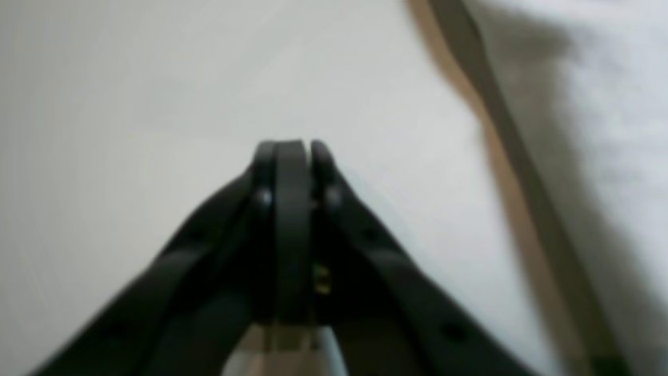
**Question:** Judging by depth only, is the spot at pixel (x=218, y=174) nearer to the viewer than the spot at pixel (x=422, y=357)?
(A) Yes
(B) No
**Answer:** (B)

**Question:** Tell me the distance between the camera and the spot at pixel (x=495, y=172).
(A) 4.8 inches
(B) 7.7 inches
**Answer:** (A)

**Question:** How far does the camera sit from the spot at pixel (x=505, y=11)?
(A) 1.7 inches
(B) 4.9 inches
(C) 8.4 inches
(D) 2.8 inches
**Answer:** (B)

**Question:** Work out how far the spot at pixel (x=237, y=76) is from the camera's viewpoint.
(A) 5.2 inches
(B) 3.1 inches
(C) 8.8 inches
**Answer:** (A)

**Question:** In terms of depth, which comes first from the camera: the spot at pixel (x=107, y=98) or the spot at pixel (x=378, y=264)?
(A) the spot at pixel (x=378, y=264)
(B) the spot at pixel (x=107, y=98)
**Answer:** (A)

